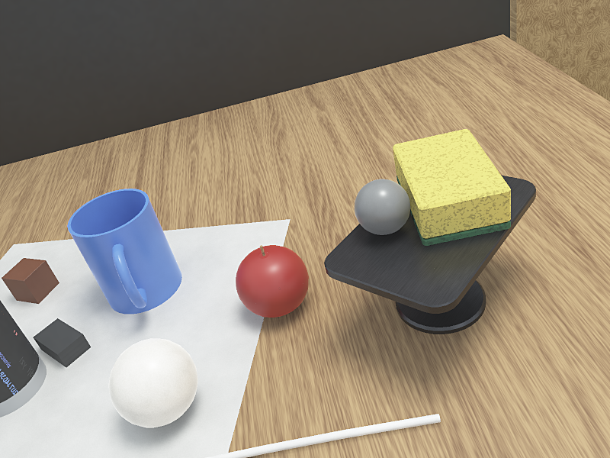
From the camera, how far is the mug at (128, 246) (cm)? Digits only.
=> 53.0
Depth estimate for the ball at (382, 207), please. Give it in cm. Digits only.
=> 42.0
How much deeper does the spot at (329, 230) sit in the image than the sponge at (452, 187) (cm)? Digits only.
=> 19.8
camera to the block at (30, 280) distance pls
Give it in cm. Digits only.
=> 60.8
